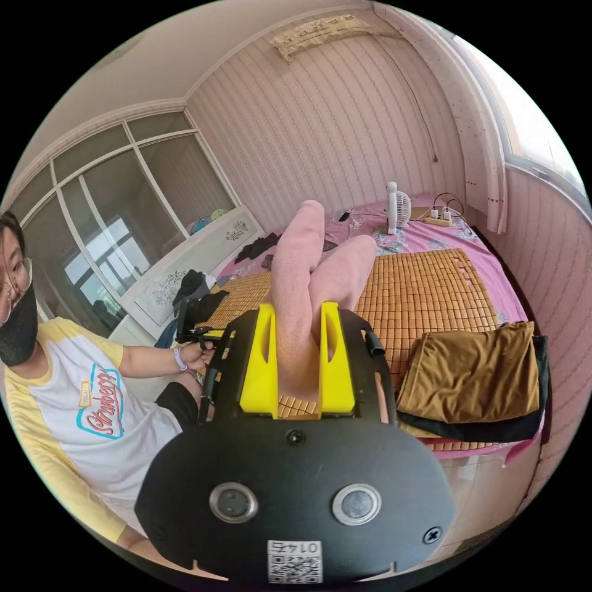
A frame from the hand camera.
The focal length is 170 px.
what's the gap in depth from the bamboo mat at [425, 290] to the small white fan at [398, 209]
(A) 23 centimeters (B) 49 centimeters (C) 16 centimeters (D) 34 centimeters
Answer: (D)
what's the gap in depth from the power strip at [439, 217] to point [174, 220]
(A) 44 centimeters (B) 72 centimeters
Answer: (B)
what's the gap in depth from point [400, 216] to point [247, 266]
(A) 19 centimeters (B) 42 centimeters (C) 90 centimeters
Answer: (C)
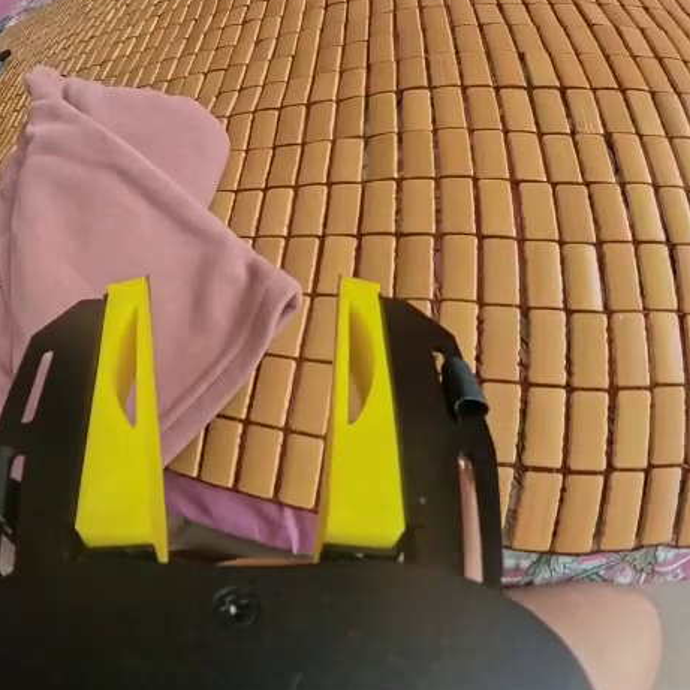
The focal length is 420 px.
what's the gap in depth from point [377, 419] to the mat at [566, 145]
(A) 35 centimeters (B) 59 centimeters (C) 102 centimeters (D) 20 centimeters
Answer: (D)
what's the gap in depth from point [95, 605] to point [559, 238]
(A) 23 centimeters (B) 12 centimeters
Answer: (A)
